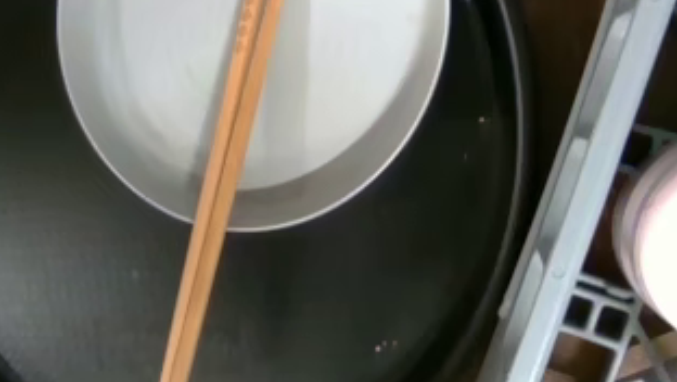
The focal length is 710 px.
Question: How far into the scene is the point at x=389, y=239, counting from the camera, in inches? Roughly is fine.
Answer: 13 in

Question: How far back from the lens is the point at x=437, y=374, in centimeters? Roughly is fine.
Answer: 30 cm

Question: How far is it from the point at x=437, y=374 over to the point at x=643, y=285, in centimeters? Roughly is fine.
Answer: 12 cm

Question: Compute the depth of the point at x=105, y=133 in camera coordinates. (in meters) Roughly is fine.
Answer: 0.34 m

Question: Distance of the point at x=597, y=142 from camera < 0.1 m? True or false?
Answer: False

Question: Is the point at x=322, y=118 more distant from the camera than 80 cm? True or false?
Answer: False

